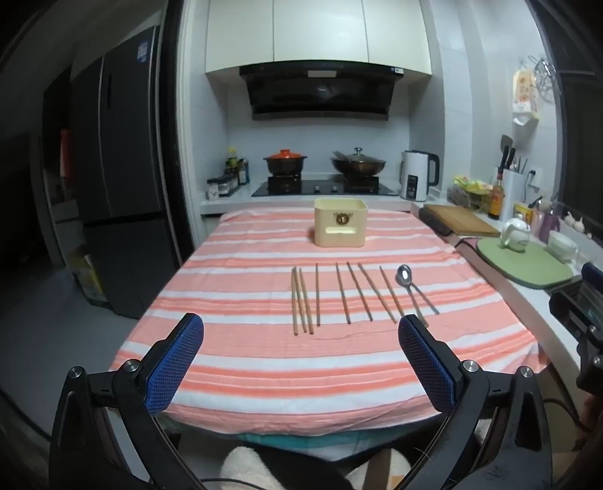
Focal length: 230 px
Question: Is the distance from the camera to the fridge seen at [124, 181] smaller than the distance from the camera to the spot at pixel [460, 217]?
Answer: No.

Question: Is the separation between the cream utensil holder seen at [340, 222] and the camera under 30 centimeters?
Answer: No.

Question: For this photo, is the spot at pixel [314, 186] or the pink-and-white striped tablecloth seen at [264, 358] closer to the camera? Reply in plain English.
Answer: The pink-and-white striped tablecloth seen at [264, 358] is in front.

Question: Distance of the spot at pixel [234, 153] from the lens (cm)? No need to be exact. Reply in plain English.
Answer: About 134 centimeters from the camera.

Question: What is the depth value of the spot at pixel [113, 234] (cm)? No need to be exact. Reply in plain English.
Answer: Depth: 102 centimeters.

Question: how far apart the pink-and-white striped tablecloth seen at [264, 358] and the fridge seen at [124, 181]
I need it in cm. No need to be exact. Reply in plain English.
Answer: Close to 112 centimeters.

